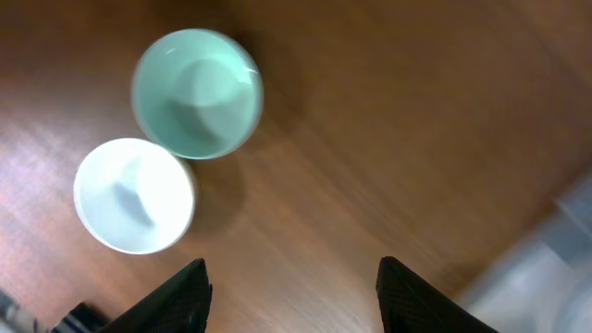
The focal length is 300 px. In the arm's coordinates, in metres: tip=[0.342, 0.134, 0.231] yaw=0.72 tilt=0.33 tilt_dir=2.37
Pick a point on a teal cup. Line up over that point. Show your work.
Teal cup: at (196, 84)
Going straight down, the gripper lands at: (301, 169)
Error right in the image ≈ -0.115 m
Error up in the image ≈ 0.092 m
Image right, in the arm's axes = (cos(yaw), sin(yaw)) = (cos(0.72), sin(0.72)) = (0.752, 0.659)
Image up, in the arm's axes = (-sin(yaw), cos(yaw)) = (-0.659, 0.752)
Move = error right * image right + error up * image up = -0.115 * (0.752, 0.659) + 0.092 * (-0.659, 0.752) = (-0.147, -0.007) m
New position = tip + move = (0.342, 0.134) + (-0.147, -0.007) = (0.195, 0.127) m
Length of the move = sqrt((-0.147)^2 + (-0.007)^2) = 0.147 m
Lined up already (within 0.02 m)? 0.147 >= 0.02, so no
